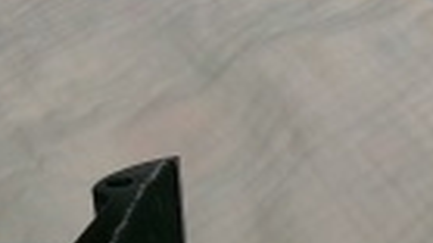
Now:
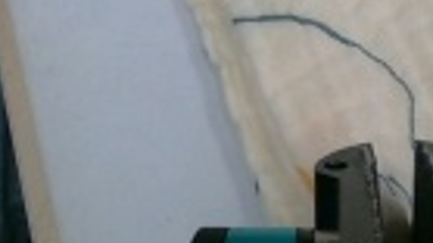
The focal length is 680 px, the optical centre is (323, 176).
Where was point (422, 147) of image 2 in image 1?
on the gripper
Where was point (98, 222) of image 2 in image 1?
out of view
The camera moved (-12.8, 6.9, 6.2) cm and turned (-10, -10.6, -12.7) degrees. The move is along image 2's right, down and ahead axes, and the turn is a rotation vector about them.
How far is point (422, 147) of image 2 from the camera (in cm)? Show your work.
Same point in image 1: it moves with the camera, so can't triangulate
Estimated depth ≈ 9.6 cm
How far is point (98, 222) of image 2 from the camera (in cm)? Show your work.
Same point in image 1: out of view, so can't triangulate
Estimated depth ≈ 12.4 cm
